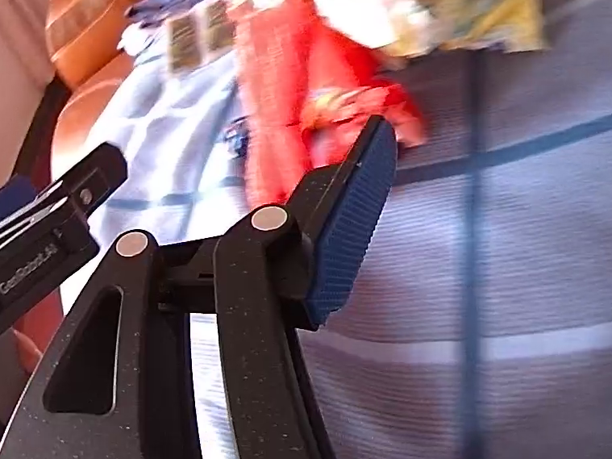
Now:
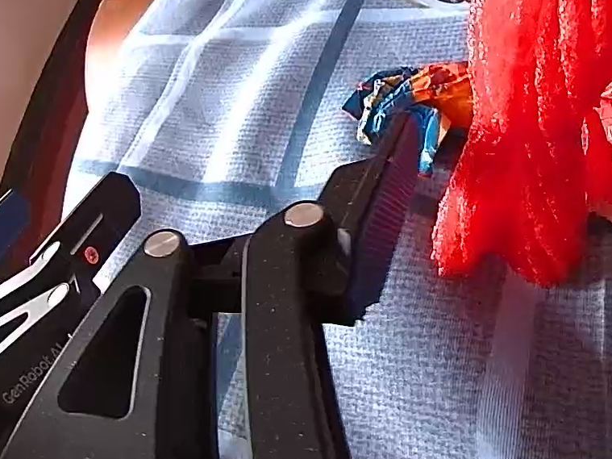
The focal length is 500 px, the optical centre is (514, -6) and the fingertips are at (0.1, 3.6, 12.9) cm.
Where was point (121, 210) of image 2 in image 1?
[111, 168]
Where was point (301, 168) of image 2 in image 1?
[205, 180]
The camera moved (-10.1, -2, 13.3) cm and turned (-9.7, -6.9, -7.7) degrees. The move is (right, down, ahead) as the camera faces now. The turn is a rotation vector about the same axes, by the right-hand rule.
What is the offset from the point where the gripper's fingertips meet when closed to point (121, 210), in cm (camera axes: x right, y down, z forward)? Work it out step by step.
Match in image 1: (111, 168)
Lens distortion: too large to triangulate
Estimated depth ≈ 11.1 cm
Right of the camera ≈ -12.6 cm
Down from the camera ≈ 7.0 cm
From the fingertips = (right, down, depth) − fingertips = (-12.6, 7.0, 11.1) − (0.1, 3.6, 12.9) = (-12.7, 3.4, -1.8) cm
If I closed now, would that point be between the fingertips? no
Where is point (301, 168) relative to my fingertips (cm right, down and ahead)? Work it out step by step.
Match in image 1: (205, 180)
Lens distortion: too large to triangulate
Estimated depth ≈ 18.0 cm
Right of the camera ≈ -8.6 cm
Down from the camera ≈ 7.0 cm
From the fingertips = (right, down, depth) − fingertips = (-8.6, 7.0, 18.0) − (0.1, 3.6, 12.9) = (-8.7, 3.4, 5.1) cm
If I closed now, would that point be between the fingertips? no
